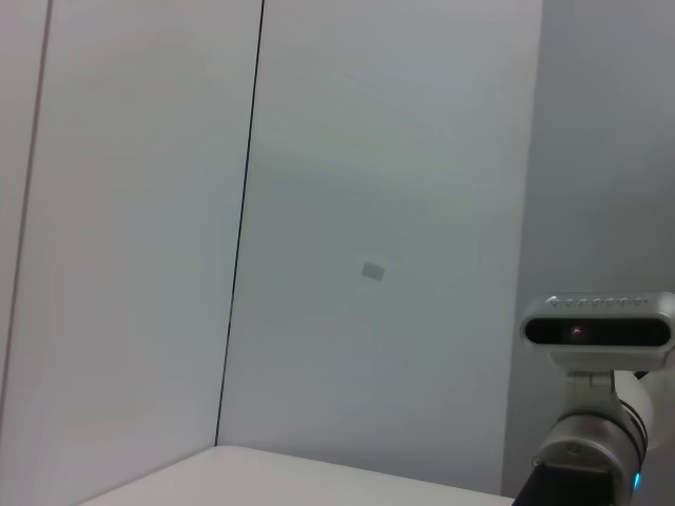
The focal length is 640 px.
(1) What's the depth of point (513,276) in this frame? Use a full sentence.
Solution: Relative to the camera, point (513,276) sits at a depth of 34.9 inches.
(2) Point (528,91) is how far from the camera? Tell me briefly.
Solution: The scene depth at point (528,91) is 35.9 inches.
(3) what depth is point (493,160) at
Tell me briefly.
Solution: The depth of point (493,160) is 35.9 inches.
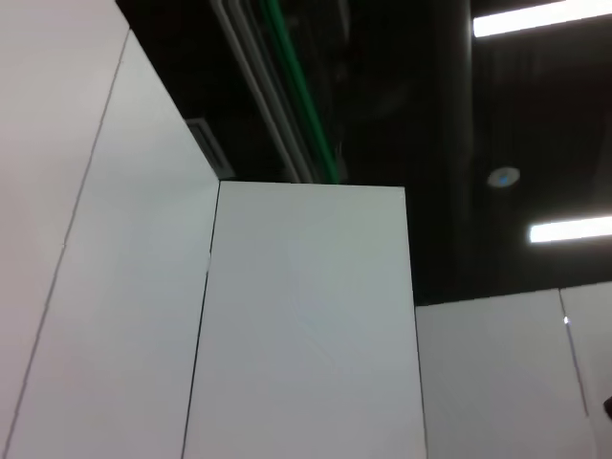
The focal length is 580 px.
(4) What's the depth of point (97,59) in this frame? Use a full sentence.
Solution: Relative to the camera, point (97,59) sits at a depth of 31.8 inches.
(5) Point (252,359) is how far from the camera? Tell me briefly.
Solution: The scene depth at point (252,359) is 44.1 inches.
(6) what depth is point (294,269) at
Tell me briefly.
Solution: The depth of point (294,269) is 48.7 inches.
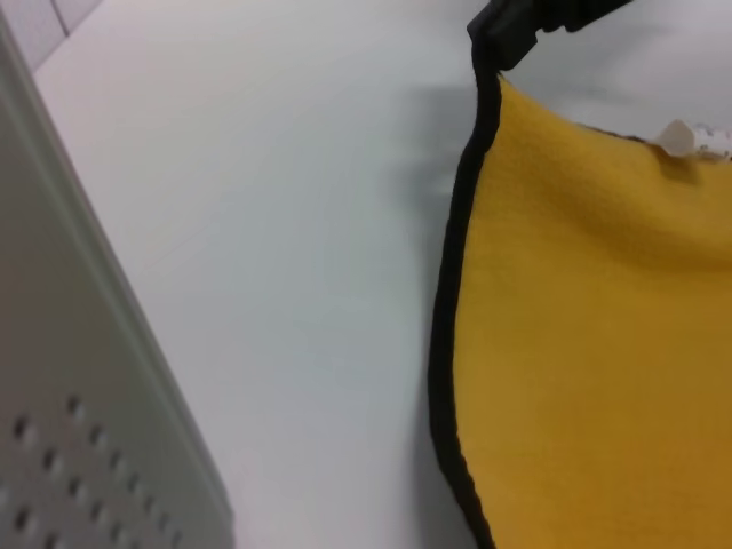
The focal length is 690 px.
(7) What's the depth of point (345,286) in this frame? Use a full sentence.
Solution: Relative to the camera, point (345,286) sits at a depth of 12.8 inches.
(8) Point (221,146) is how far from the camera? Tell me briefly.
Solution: The scene depth at point (221,146) is 15.8 inches.
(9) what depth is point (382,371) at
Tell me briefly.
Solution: The depth of point (382,371) is 11.6 inches.
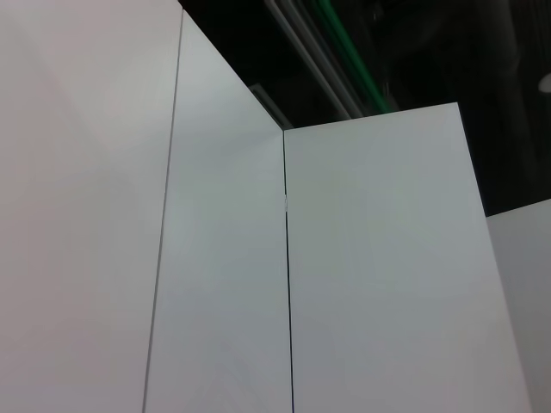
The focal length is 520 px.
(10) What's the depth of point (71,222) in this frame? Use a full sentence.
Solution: Relative to the camera, point (71,222) sits at a depth of 21.7 inches.
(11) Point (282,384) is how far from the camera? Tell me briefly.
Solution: The scene depth at point (282,384) is 39.7 inches.
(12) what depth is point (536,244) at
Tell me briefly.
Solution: The depth of point (536,244) is 61.3 inches.
